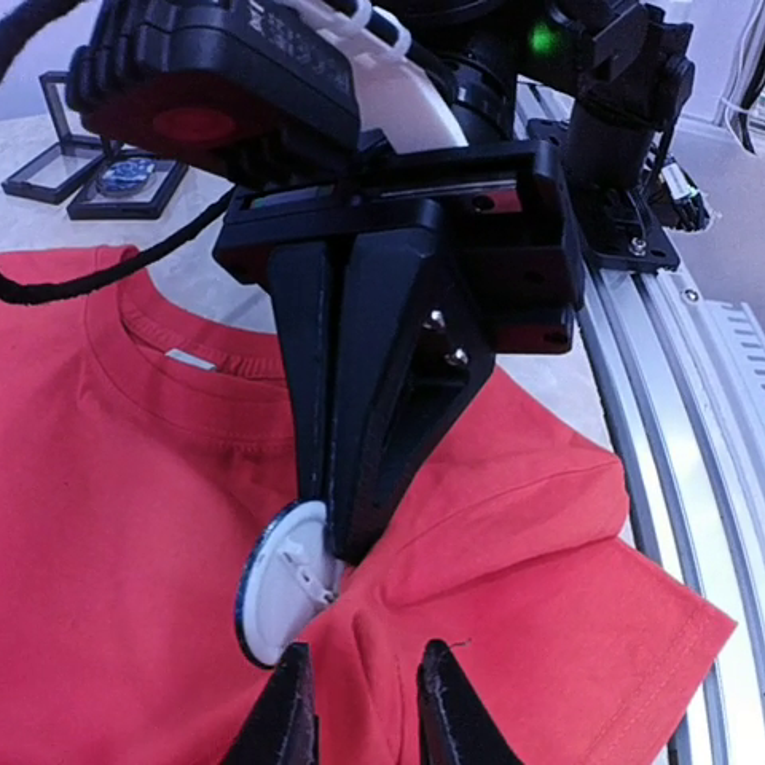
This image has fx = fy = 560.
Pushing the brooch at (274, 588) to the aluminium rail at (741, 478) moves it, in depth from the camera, farther
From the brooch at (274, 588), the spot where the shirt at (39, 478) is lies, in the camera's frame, 121mm left, 2mm up and 102mm forward.
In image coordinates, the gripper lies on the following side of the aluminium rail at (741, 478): left.
